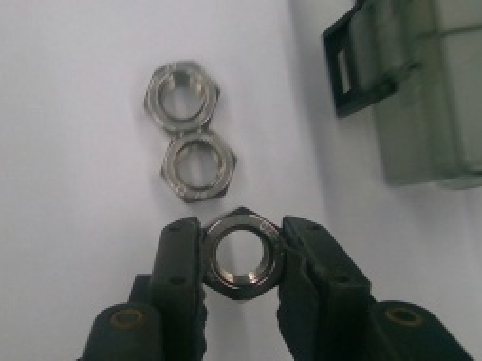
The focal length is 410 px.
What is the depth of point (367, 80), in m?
0.11
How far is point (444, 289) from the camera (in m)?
0.14
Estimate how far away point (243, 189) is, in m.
0.14
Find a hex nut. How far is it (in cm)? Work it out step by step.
Pixel: (241, 285)
Edges: (242, 208), (242, 299)
Size in the image = 299 - 208 = 91 px
Physical size ≈ 2.1 cm
Distance from the camera = focal length * physical size / size in the image = 410 * 2.1 / 91 = 9.5 cm
